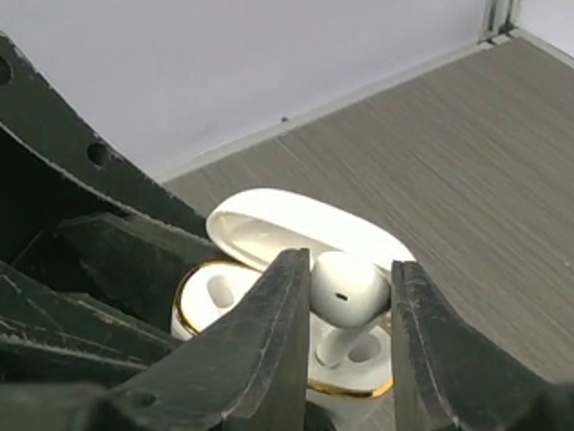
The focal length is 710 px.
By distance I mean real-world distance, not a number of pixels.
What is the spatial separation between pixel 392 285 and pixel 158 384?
0.069 m

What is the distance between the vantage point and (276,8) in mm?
700

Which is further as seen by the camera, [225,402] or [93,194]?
[93,194]

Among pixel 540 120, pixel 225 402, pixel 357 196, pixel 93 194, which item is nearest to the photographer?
pixel 225 402

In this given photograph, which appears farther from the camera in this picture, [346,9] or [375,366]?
[346,9]

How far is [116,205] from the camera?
0.183 metres

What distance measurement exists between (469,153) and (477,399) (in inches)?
24.38

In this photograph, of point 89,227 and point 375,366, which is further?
point 89,227

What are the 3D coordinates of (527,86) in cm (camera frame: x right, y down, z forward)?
(26.1, -14.0, 74.3)

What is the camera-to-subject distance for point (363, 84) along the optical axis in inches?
30.45

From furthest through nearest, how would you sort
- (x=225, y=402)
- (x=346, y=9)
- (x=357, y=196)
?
(x=346, y=9)
(x=357, y=196)
(x=225, y=402)

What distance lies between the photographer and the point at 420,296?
0.119 m

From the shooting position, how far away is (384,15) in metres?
0.779

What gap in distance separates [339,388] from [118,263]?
7.1cm

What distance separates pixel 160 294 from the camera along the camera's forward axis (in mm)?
195

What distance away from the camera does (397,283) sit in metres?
0.129

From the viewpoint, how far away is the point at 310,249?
0.160m

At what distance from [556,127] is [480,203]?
0.144m

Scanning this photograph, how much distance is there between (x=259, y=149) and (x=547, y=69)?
1.115ft

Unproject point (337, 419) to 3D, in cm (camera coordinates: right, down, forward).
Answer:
(1.2, 4.7, 16.4)

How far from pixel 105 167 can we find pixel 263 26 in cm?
54.7

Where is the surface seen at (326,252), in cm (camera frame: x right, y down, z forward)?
(0.9, 0.8, 15.5)

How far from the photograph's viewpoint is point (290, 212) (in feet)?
0.532
